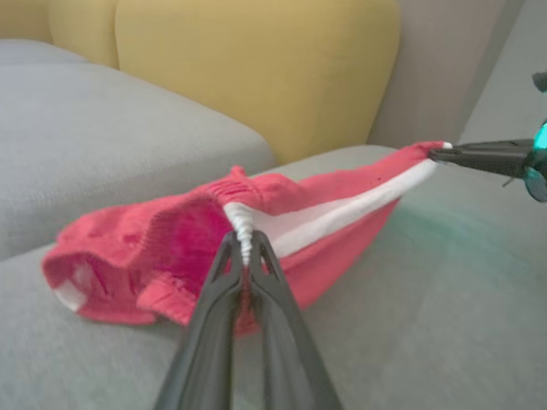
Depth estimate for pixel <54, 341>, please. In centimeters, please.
around 15.3 centimeters
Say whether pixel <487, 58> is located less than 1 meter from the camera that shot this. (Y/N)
Y
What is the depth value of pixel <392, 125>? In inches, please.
around 33.6 inches
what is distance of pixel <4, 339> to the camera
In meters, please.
around 0.148 meters
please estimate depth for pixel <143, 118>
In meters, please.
around 0.574 meters
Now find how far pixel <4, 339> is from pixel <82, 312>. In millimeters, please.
around 46 millimeters
